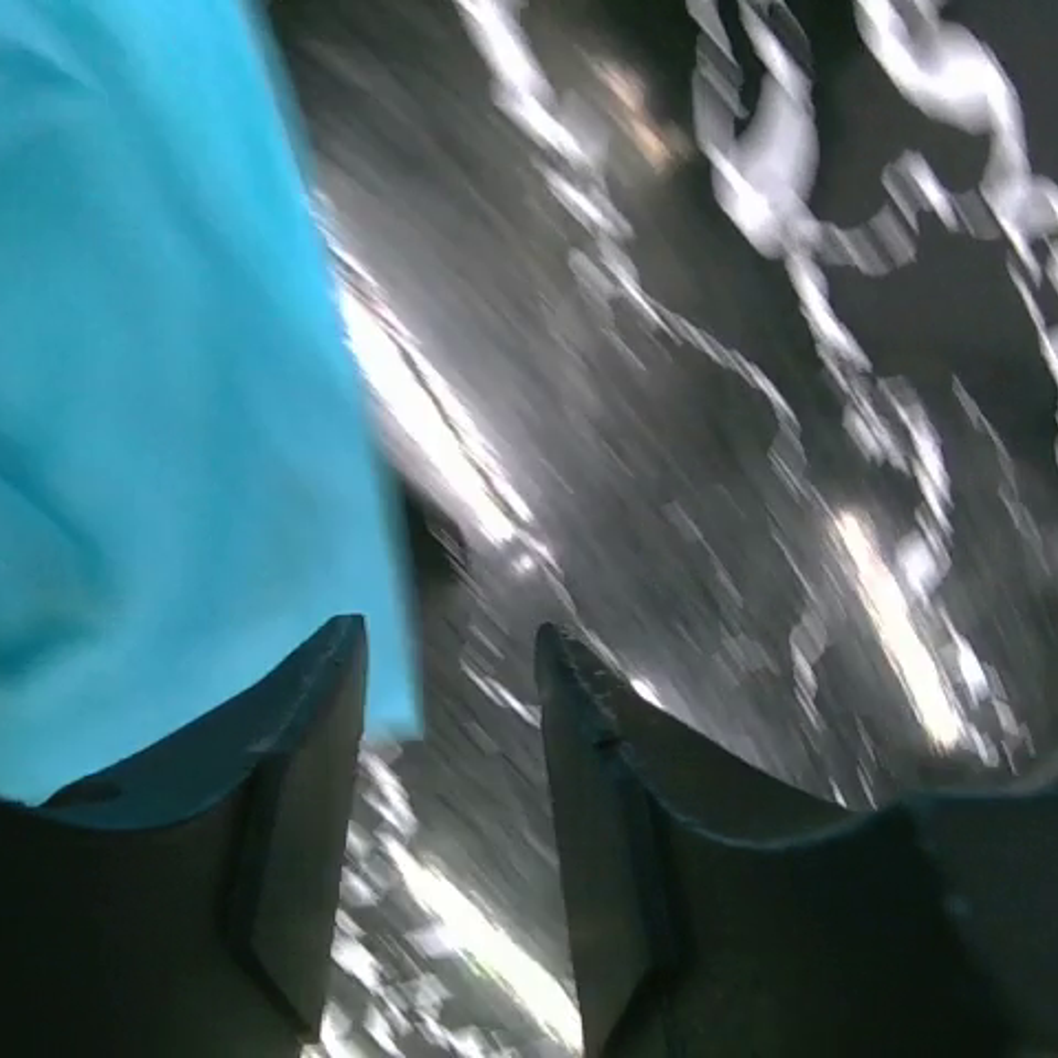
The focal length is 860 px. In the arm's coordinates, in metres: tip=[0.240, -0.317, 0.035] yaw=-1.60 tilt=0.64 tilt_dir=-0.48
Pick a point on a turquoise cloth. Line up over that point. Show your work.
Turquoise cloth: pixel (69, 479)
Going straight down, the gripper lands at: (415, 600)
Error right in the picture: about -0.061 m
Error up in the picture: about 0.028 m
Picture right, in the arm's axes = (cos(yaw), sin(yaw)) = (cos(-1.60), sin(-1.60)) = (-0.029, -1.000)
Picture up, in the arm's axes = (-sin(yaw), cos(yaw)) = (1.000, -0.029)
Move = error right * picture right + error up * picture up = -0.061 * (-0.029, -1.000) + 0.028 * (1.000, -0.029) = (0.030, 0.060) m
Goal = tip + move = (0.240, -0.317) + (0.030, 0.060) = (0.270, -0.257) m
Length of the move = sqrt(0.030^2 + 0.060^2) = 0.067 m
Lined up before the move (within 0.02 m)? 0.067 >= 0.02, so no
